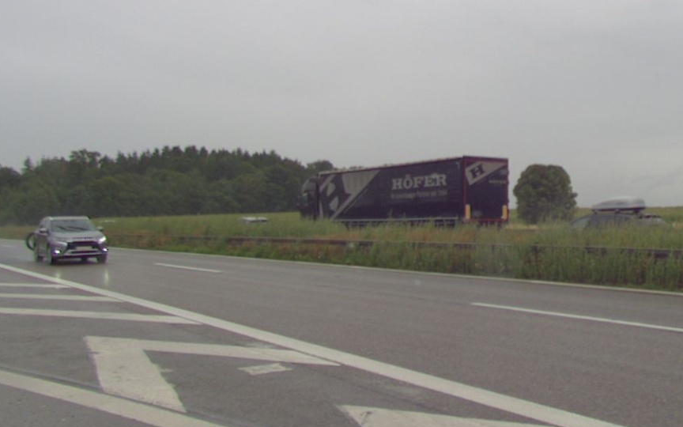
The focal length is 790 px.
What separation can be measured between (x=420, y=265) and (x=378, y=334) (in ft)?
38.6

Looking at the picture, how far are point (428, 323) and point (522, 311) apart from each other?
1750 mm

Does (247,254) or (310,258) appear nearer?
(310,258)

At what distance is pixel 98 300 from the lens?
1616 cm

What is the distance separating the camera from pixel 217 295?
16612 mm

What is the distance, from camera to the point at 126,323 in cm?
1208

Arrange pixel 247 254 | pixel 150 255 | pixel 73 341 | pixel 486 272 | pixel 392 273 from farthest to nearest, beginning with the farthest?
pixel 150 255, pixel 247 254, pixel 392 273, pixel 486 272, pixel 73 341

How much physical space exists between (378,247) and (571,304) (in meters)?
12.0

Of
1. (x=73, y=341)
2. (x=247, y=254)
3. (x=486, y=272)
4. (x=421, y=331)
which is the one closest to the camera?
(x=421, y=331)

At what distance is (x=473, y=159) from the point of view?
32.4 meters

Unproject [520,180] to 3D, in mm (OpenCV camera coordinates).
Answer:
(7426, -1341, 32046)

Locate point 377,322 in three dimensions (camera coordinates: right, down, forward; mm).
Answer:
(519, 1468, 11028)

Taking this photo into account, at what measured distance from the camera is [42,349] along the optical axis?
9975 mm

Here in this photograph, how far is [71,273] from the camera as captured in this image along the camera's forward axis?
1051 inches

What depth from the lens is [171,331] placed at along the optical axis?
11.1 meters

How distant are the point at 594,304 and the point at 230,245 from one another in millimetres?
24573

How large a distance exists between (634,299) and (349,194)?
2996cm

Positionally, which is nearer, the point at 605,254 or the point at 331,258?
the point at 605,254

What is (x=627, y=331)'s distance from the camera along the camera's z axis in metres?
8.92

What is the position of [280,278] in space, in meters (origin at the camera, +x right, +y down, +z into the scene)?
(-1.46, 1.59, 20.35)

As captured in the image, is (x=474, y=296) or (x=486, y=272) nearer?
(x=474, y=296)

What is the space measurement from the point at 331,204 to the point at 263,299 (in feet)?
95.3

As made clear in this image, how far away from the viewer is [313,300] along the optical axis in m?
14.2
